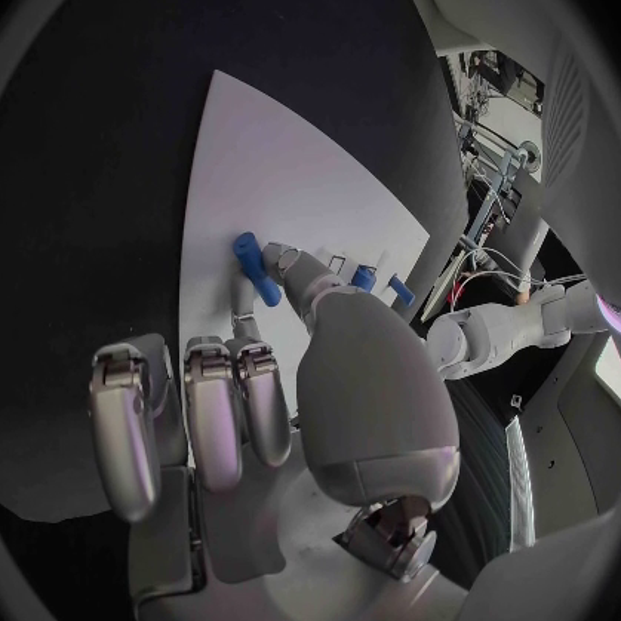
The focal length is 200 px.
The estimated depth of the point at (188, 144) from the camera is 7.2 cm.
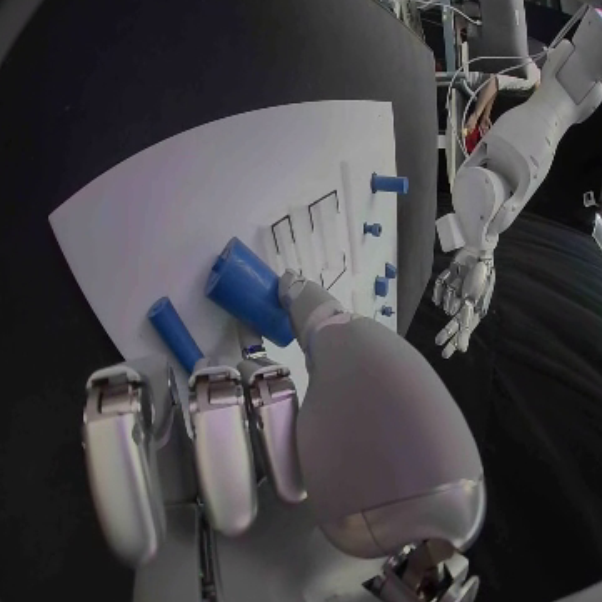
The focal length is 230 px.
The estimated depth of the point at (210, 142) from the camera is 12.3 cm.
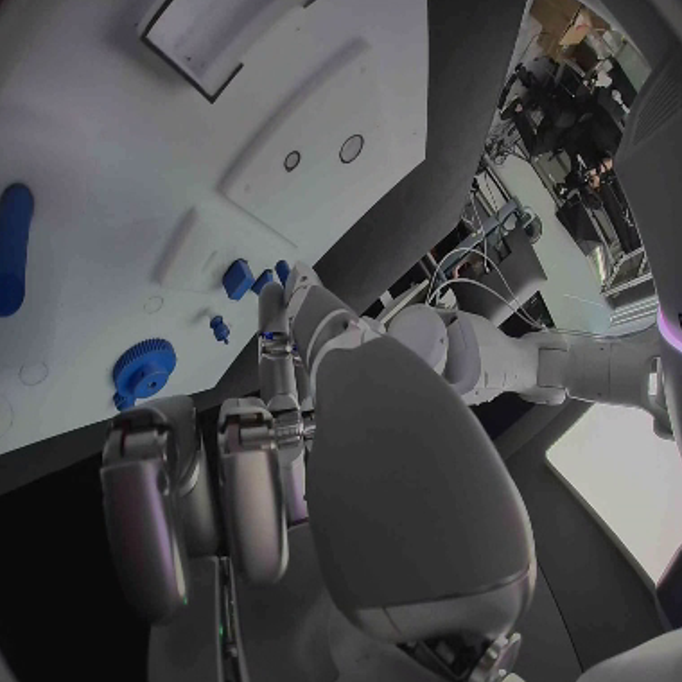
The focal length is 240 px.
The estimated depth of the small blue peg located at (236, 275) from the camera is 18.0 cm.
